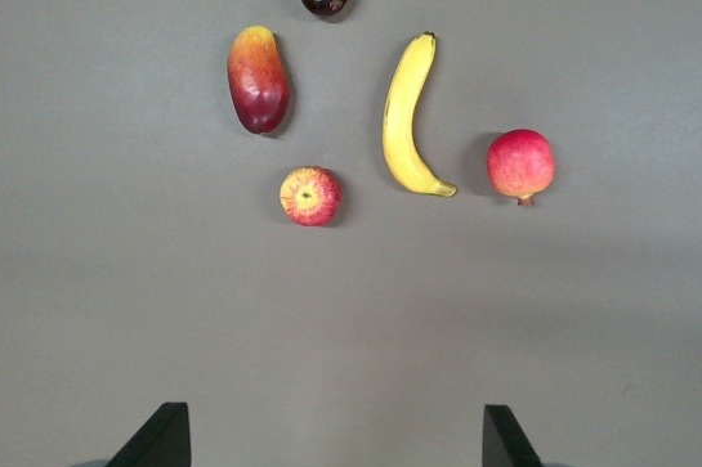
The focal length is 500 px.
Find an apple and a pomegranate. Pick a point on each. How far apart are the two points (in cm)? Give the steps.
Apple: at (309, 191), depth ~ 57.3 cm
Pomegranate: at (519, 156), depth ~ 54.9 cm
Difference in the image plane ~ 23.6 cm
Depth difference = 57.3 - 54.9 = 2.4 cm
Distance = sqrt(difference in the image plane**2 + depth difference**2) = sqrt(23.6**2 + 2.4**2) = 23.7 cm
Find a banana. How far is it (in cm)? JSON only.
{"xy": [407, 166], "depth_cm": 59.0}
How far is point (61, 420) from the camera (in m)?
0.717
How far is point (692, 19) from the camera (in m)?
0.575
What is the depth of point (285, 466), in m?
0.710
